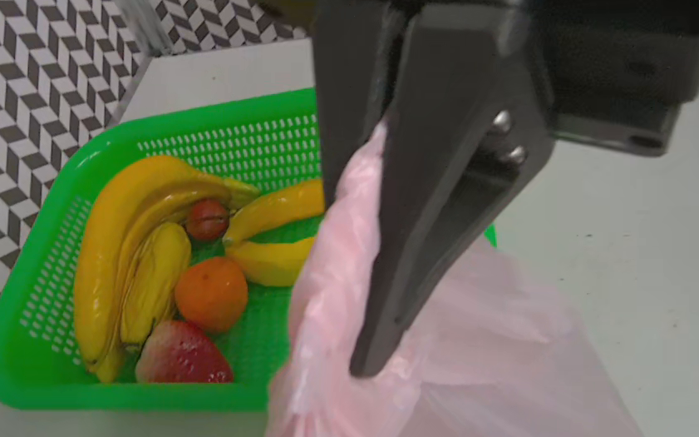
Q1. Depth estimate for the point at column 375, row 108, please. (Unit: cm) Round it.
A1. It's roughly 12 cm from the lens.

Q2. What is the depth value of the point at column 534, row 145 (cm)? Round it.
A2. 15 cm from the camera.

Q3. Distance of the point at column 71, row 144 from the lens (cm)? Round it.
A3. That's 64 cm.

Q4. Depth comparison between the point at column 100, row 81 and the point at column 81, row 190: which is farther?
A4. Farther: the point at column 100, row 81

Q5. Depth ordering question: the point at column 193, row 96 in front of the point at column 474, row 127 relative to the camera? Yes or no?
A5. no

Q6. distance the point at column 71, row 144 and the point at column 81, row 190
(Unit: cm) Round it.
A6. About 20 cm, straight-line.

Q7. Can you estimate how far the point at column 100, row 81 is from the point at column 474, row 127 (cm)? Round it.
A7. It comes to 68 cm.

